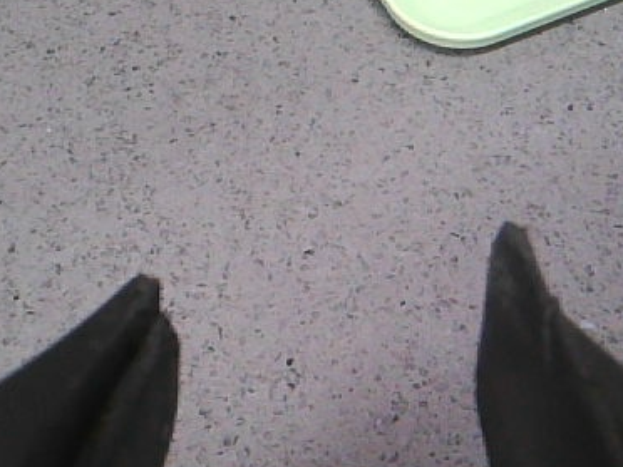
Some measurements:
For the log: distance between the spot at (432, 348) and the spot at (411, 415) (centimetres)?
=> 2.4
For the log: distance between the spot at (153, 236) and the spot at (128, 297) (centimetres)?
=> 20.3
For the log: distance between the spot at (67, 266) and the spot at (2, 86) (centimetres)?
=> 9.1
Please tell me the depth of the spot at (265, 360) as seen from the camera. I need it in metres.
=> 0.285
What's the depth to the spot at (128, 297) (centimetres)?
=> 10.8
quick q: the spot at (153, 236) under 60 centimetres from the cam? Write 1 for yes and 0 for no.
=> 1
